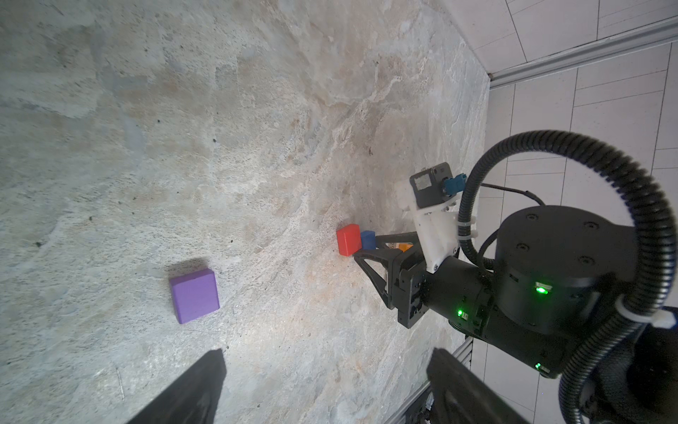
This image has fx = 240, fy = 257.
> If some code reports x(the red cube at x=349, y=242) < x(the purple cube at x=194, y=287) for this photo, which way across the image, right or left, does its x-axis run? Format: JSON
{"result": "left"}
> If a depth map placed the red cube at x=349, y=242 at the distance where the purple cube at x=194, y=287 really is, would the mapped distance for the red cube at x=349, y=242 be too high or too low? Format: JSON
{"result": "too low"}
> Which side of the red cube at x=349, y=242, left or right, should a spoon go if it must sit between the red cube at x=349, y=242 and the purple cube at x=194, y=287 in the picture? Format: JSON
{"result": "left"}
